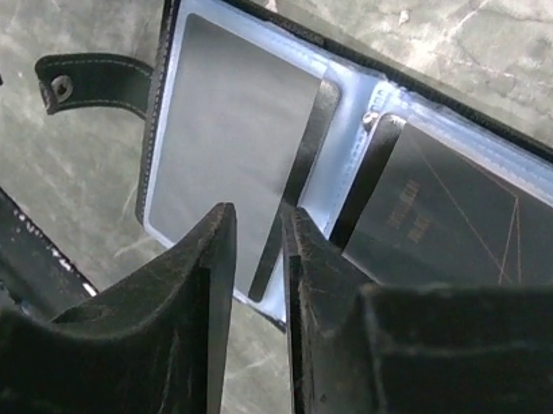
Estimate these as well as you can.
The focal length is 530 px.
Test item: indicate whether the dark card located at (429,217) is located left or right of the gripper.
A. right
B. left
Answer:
A
